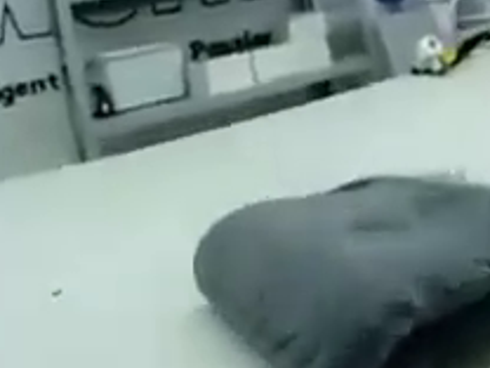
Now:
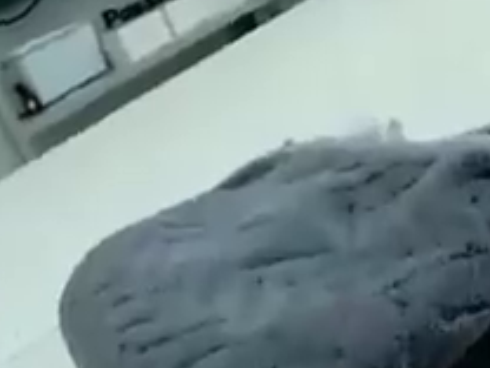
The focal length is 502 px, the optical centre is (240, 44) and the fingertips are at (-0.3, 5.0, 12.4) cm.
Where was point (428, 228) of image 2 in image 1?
[470, 225]
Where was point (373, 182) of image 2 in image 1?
[442, 198]
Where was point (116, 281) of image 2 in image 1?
[257, 226]
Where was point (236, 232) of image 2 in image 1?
[349, 212]
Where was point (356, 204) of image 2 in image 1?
[428, 208]
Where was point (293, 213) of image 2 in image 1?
[389, 206]
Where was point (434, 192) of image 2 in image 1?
[477, 207]
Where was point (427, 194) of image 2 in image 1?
[473, 208]
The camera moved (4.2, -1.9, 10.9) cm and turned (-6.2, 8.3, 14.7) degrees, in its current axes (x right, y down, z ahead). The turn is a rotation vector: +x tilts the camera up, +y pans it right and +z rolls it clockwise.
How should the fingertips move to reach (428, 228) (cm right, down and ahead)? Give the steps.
Match in image 1: (470, 225)
Lens distortion: significant, but it mostly cancels in the depth
With the camera's turn undone = (470, 225) rotated by (6.2, -8.3, -14.7) degrees = (411, 108)
Shift in y = 108 - 228 = -120 px
Pixels from centre = 108 - 44 = 64 px
Depth = (focal length * move down - pixels from centre * move ahead) / shift = (502 * (-1.9) - 64 * 10.9) / (-120) = (-953.8 - 697.6) / (-120) = -1651.4 / (-120) = 13.8 cm
Right of the camera: about 5.7 cm
Down from the camera: about 5.6 cm
Offset = (right, down, depth) - fingertips = (5.7, 5.6, 13.8) - (-0.3, 5.0, 12.4) = (6.0, 0.6, 1.4) cm
Between the fingers? no
